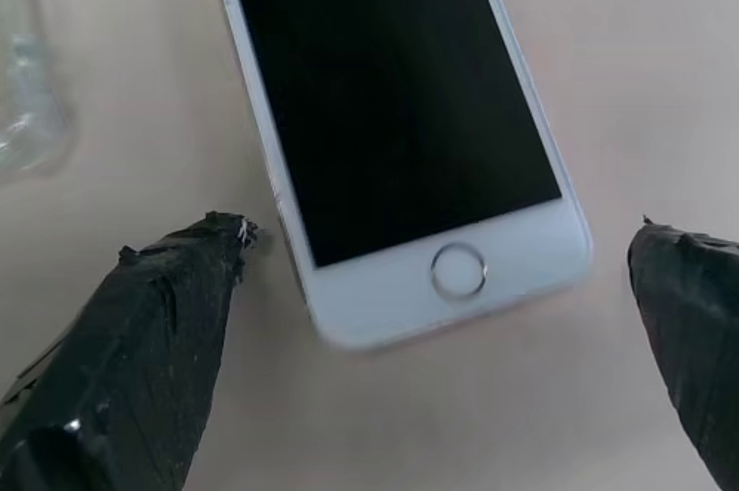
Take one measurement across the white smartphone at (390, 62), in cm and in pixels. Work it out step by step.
Physical span ~ 5.6 cm
Edges: (252, 104), (510, 26)
Apparent span = sqrt((510 - 252)**2 + (104 - 26)**2) = 270 px
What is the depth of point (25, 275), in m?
0.10
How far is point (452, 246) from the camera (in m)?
0.11
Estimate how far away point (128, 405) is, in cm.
6.0
